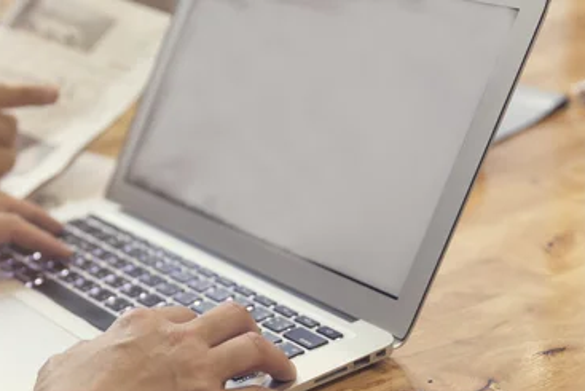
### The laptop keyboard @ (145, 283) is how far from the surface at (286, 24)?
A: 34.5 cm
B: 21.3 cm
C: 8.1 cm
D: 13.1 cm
B: 21.3 cm

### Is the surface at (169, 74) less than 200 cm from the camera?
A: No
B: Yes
B: Yes

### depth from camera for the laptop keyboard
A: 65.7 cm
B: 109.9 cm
B: 109.9 cm

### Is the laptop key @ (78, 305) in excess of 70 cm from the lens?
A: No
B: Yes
B: Yes

